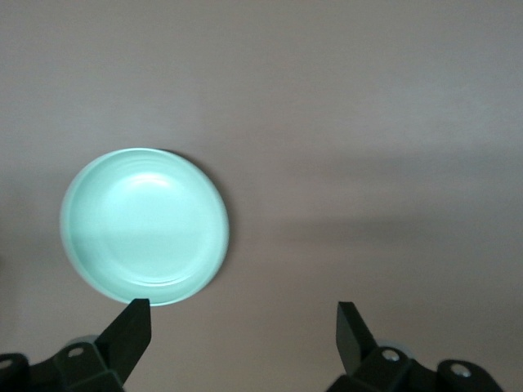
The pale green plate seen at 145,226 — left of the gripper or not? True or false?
True

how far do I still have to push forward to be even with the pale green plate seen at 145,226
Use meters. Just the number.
0.243

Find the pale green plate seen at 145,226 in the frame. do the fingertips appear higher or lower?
Lower

